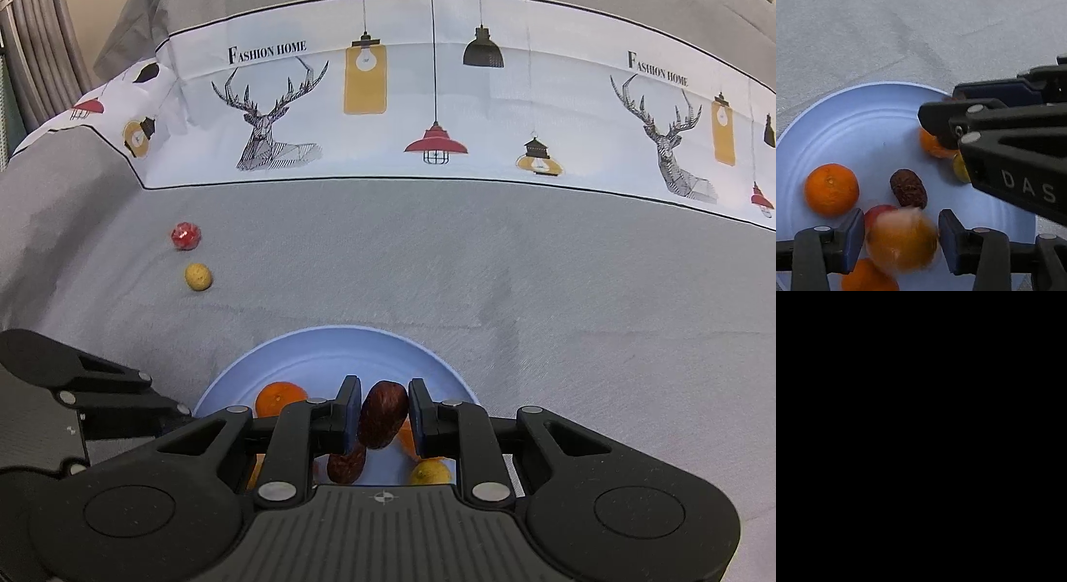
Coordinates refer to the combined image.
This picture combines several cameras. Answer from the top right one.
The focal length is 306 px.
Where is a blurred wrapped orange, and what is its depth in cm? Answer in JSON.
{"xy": [902, 241], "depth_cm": 13.0}
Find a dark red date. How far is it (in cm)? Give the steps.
Pixel: (908, 188)
Edge pixels: (895, 198), (922, 183)
Size in the image = √((922 - 895)² + (198 - 183)²) = 31 px
True size ≈ 2.1 cm
Distance = focal length · true size / size in the image = 306 · 2.1 / 31 = 20.7 cm
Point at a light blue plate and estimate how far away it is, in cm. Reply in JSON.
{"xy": [847, 131], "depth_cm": 23.7}
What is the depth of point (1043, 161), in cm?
7.2
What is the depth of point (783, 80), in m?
0.260
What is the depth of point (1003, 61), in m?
0.321
